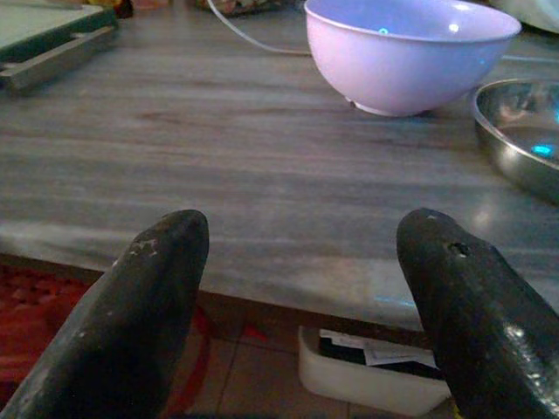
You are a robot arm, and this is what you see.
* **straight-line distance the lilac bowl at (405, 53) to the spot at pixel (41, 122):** 0.260 metres
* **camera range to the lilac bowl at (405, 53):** 0.206 metres
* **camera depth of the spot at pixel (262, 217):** 0.191 metres
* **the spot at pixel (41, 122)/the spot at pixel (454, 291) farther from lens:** the spot at pixel (41, 122)
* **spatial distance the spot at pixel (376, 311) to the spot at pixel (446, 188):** 0.104 metres
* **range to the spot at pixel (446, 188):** 0.216 metres
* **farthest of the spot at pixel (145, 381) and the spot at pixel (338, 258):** the spot at pixel (338, 258)
